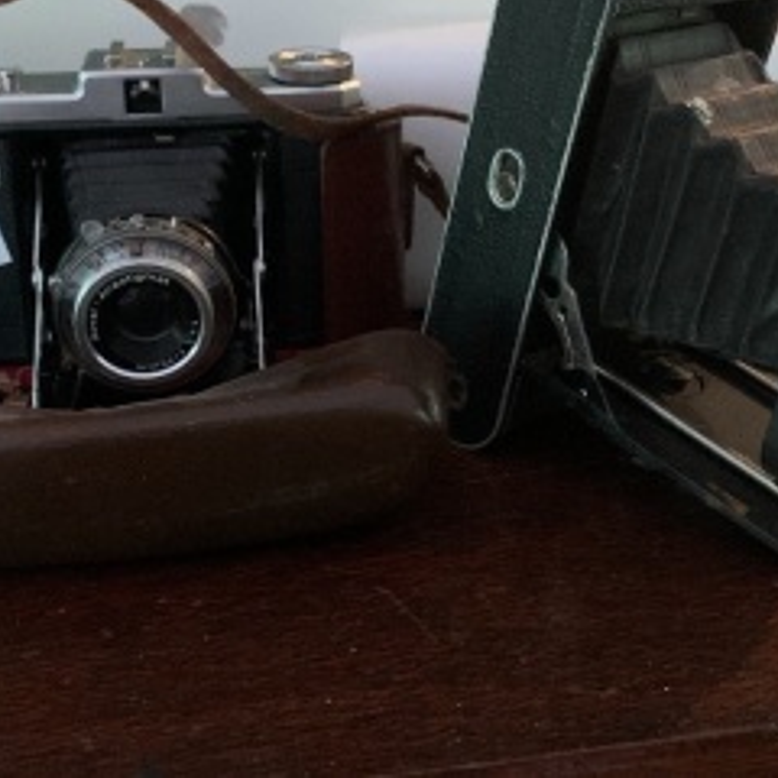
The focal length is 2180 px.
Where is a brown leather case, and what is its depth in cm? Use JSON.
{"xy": [131, 461], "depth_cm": 49.6}
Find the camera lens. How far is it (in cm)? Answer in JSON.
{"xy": [144, 303], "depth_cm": 57.3}
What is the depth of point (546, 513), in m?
0.541
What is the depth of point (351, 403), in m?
0.508
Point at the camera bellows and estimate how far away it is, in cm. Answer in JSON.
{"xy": [714, 199], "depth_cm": 54.0}
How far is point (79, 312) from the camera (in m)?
0.565
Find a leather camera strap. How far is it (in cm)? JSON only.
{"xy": [147, 4], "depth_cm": 56.9}
